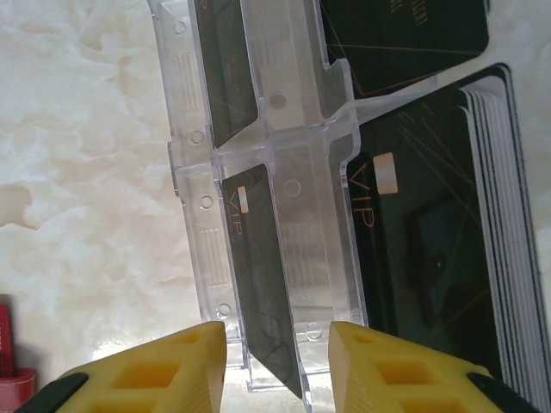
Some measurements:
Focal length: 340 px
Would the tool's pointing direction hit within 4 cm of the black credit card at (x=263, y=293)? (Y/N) Y
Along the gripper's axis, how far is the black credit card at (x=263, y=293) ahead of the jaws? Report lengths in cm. 3.7
